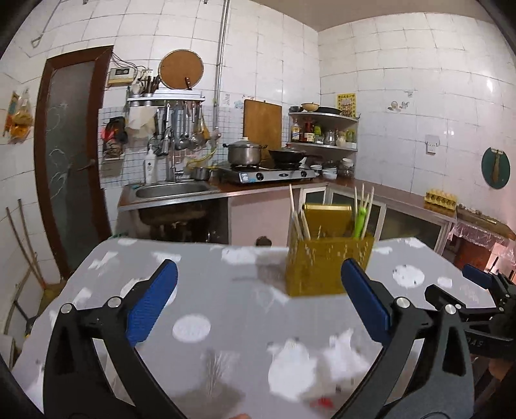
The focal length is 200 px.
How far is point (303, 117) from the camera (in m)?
1.916
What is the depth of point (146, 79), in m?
1.055
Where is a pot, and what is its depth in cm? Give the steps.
Pixel: (246, 153)
Endpoints: (243, 165), (245, 139)
Apparent size = √((245 - 243)² + (165 - 139)²) = 26 px
Physical size ≈ 18.4 cm
Distance from the camera = focal length · physical size / apparent size = 200 · 18.4 / 26 = 141.5 cm
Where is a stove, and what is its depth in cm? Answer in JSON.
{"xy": [241, 175], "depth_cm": 122.5}
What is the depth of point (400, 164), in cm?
151.9
